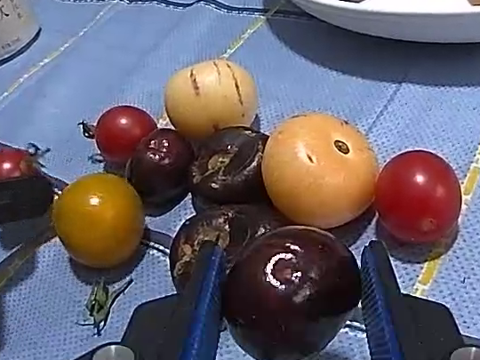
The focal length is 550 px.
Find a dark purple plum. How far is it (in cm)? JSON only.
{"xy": [291, 295], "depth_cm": 10.6}
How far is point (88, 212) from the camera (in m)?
0.188
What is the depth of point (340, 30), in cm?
30.2
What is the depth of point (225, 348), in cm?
16.8
